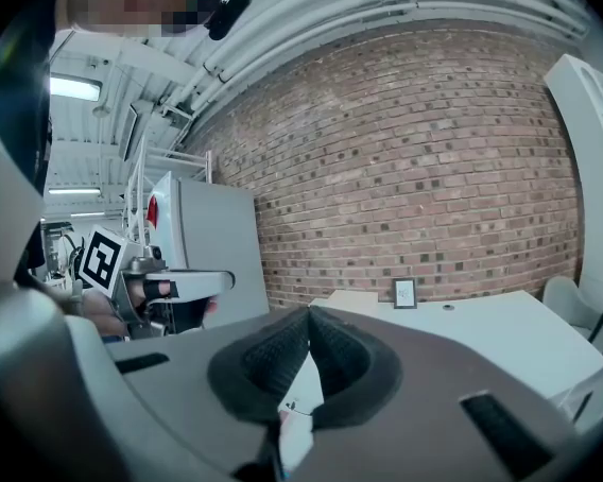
the surface at (452, 262) or the surface at (296, 263) farther away:
the surface at (296, 263)
viewer distance to the surface at (356, 255):
32.7 inches
distance from the surface at (425, 293) to the surface at (356, 255):
16.4 inches
the surface at (293, 238) camera range:
39.9 inches
